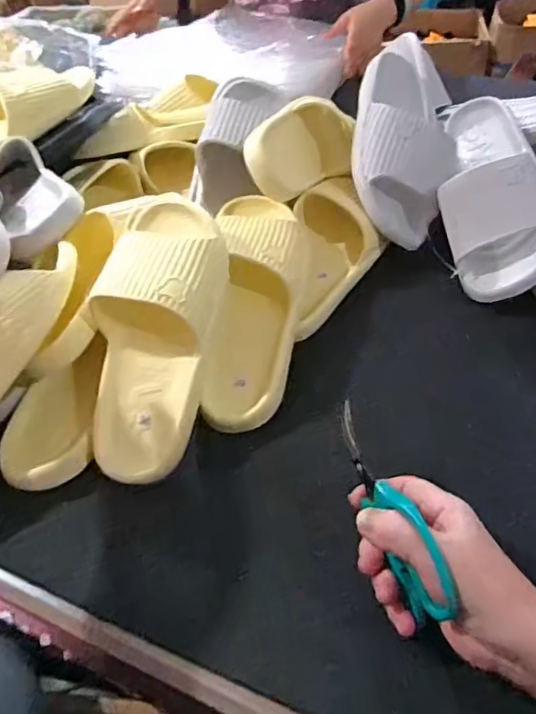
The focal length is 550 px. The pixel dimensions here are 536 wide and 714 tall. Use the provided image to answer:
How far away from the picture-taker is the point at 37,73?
0.721m

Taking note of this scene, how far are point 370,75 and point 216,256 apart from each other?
0.354 m

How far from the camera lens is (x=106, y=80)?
976 millimetres

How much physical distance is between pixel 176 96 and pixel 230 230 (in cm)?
41.2

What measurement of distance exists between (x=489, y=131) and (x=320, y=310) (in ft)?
1.024

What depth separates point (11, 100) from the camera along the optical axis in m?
0.653

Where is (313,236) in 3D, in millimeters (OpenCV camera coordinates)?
(52, -138, 609)

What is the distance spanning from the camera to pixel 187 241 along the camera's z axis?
0.476 meters

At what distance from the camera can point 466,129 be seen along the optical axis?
62.9 centimetres

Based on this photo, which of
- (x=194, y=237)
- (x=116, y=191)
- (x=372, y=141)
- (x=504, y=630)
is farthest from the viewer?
(x=116, y=191)

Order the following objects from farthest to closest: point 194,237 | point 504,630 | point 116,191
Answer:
point 116,191, point 194,237, point 504,630

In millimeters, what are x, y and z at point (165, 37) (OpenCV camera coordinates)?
(-209, -655, 1074)

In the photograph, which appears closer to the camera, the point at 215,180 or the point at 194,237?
the point at 194,237

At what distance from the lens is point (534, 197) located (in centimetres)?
51.3

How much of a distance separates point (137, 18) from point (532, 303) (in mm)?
1073

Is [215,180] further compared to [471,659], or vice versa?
[215,180]

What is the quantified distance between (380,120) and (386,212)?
0.346 feet

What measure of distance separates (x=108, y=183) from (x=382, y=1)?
662 mm

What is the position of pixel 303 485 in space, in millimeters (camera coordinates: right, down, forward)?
(32, 106, 487)

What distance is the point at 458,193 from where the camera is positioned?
554 millimetres

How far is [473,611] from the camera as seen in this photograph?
0.322 m

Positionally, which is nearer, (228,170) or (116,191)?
(228,170)

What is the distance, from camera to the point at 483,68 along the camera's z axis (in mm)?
2247
